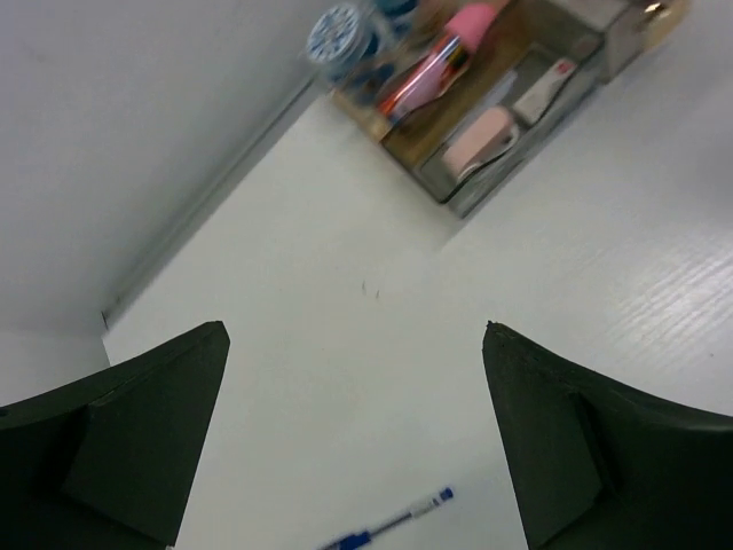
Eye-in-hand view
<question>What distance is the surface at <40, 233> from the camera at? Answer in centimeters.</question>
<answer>It's about 51.8 cm away.</answer>
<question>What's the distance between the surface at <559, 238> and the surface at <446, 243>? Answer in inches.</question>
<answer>3.7 in or so.</answer>
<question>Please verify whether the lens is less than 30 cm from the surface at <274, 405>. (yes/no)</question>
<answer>No</answer>
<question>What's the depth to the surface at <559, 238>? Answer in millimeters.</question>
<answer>I'd estimate 352 mm.</answer>
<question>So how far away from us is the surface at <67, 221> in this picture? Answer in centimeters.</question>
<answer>About 52.6 cm.</answer>
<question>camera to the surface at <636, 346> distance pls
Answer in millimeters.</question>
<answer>I'd say 313 mm.</answer>
